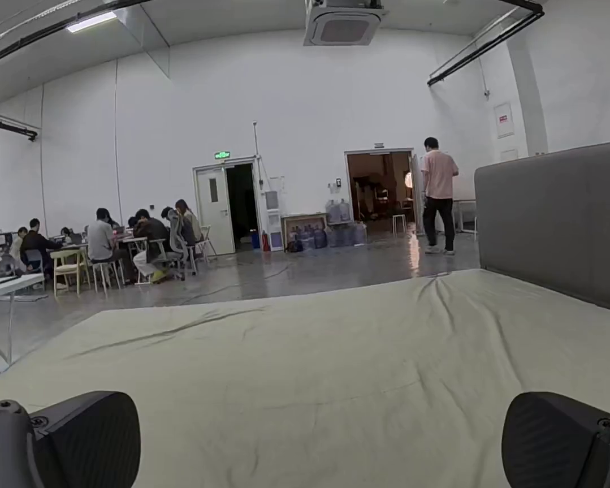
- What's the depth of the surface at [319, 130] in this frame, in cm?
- 706.9cm
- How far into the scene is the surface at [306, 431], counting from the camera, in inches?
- 20.2in
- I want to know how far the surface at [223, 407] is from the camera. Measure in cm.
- 60.6cm
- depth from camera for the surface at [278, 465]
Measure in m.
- 0.430m
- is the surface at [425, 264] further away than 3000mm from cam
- yes
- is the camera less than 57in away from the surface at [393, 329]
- yes
